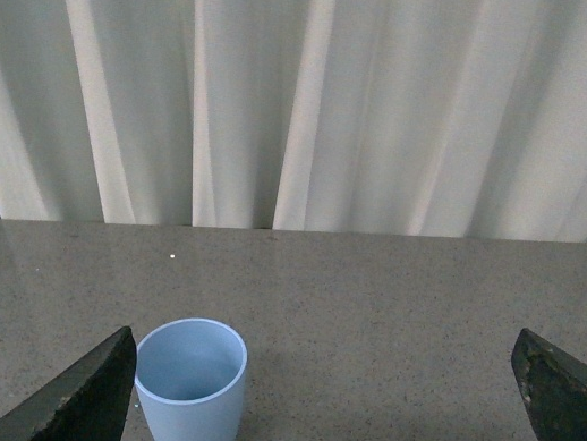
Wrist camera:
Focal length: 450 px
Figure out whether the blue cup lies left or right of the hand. left
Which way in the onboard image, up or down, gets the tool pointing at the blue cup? down
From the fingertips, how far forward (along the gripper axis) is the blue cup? 0.188 metres
